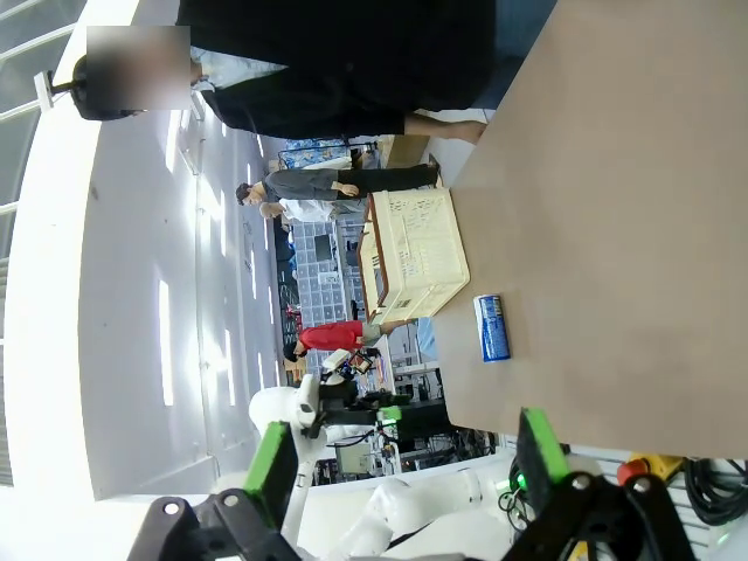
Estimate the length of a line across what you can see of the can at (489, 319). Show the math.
Actual span ≈ 13.0 cm
Edges: (485, 294), (497, 360)
Apparent span = √((497 − 485)² + (360 − 294)²) = 67 px
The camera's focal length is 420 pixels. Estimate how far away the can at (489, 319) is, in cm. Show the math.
Distance from the camera = focal length × actual span / apparent span = 420 × 13.0 / 67 = 81.5 cm
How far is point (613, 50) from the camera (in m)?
0.37
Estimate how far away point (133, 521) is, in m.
1.63
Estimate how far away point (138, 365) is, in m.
2.56
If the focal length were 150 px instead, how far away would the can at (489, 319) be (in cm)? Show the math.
Distance from the camera = focal length × actual span / apparent span = 150 × 13.0 / 67 = 29.1 cm
